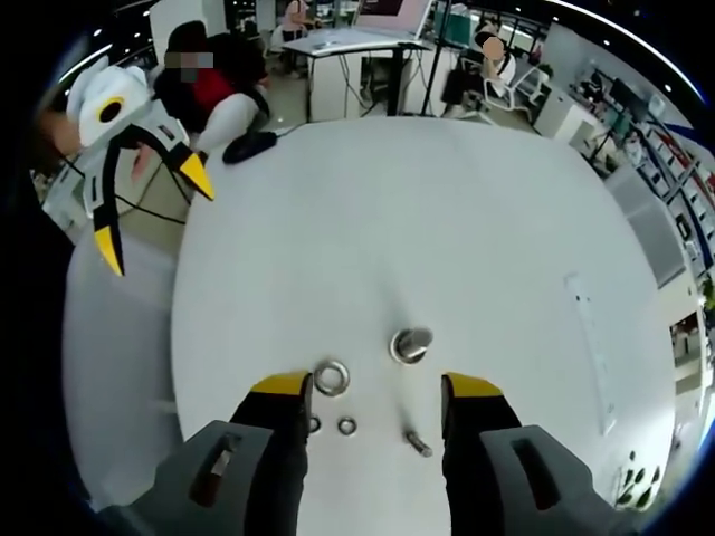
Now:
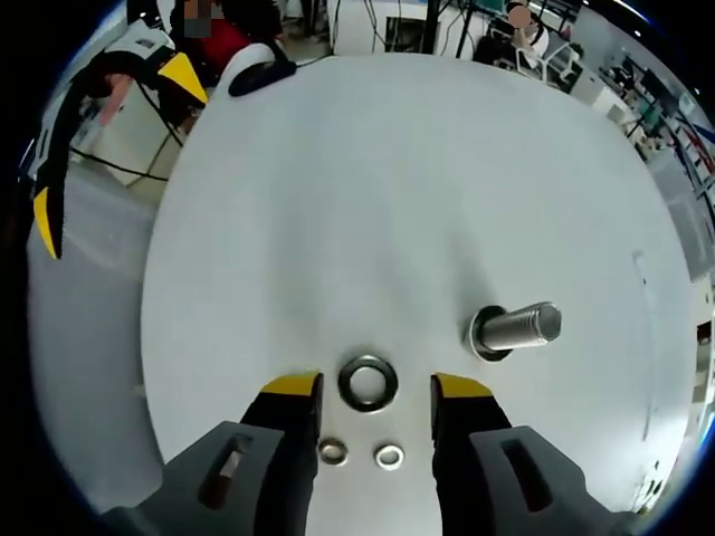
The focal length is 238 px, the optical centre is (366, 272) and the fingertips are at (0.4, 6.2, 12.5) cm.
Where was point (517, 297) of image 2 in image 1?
[439, 318]
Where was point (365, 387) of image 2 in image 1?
[329, 380]
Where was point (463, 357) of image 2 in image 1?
[388, 362]
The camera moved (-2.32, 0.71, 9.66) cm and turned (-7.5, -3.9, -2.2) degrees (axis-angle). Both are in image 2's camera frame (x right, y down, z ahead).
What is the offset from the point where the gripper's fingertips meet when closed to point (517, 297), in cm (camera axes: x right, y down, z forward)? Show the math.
Same point in image 1: (439, 318)
Lens distortion: too large to triangulate
Depth by eye ≈ 14.8 cm
Right of the camera ≈ 11.1 cm
Down from the camera ≈ 1.8 cm
Offset = (right, down, depth) - fingertips = (11.1, 1.8, 14.8) - (0.4, 6.2, 12.5) = (10.7, -4.4, 2.3) cm
Is that point where the fingertips would close? no
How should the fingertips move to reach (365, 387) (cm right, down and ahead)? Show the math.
Same point in image 1: (329, 380)
Lens distortion: too large to triangulate
Depth by eye ≈ 13.1 cm
Right of the camera ≈ -0.1 cm
Down from the camera ≈ 6.9 cm
Offset = (right, down, depth) - fingertips = (-0.1, 6.9, 13.1) - (0.4, 6.2, 12.5) = (-0.5, 0.7, 0.6) cm
Is that point where the fingertips would close? maybe
